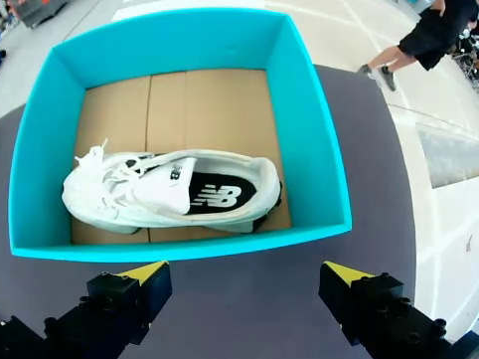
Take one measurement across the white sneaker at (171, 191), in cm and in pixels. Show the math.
Physical size ≈ 7.2 cm
Endpoints: (168, 227), (175, 152)
Size in pixels = √((175 - 168)² + (227 - 152)²) = 75 px
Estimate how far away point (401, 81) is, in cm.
159.8
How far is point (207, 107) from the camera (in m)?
0.315
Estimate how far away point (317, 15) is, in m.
1.564
